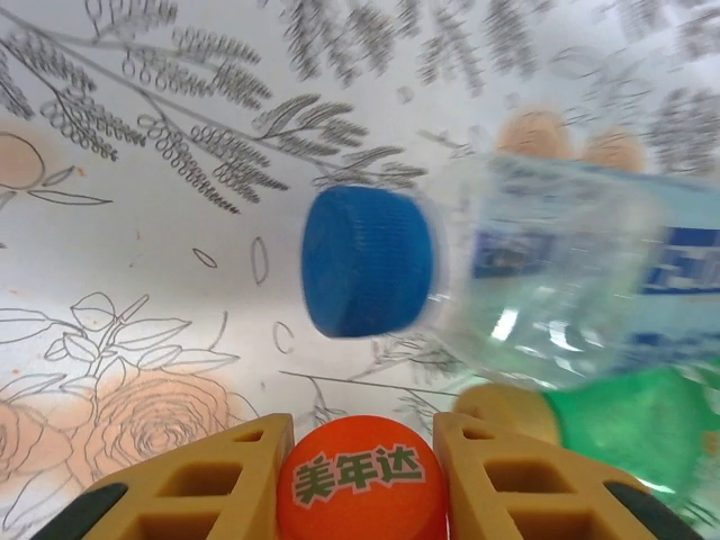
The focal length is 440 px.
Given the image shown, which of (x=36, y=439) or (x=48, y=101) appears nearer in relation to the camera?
(x=48, y=101)

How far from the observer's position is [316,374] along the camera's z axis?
137 millimetres

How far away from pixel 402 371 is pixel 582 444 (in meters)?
0.059

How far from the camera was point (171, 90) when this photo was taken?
0.095 meters

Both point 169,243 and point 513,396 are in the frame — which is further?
point 513,396

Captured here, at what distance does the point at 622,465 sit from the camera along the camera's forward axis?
0.448 ft

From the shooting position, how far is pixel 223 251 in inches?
4.39

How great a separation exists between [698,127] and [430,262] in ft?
0.537

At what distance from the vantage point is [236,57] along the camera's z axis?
98 millimetres

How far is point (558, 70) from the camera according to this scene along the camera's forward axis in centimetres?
13.7

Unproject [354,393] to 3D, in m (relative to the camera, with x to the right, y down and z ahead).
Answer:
(0.000, 0.041, 0.146)

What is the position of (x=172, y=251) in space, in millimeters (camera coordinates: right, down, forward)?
(-44, -5, 106)

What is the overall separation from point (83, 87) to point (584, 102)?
0.474 ft

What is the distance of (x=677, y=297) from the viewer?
102 millimetres

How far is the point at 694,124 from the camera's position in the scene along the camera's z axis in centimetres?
17.5

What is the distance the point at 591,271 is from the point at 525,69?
2.88 inches

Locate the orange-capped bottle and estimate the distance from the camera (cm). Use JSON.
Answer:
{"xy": [362, 478], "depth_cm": 7.2}

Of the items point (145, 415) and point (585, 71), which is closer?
point (145, 415)
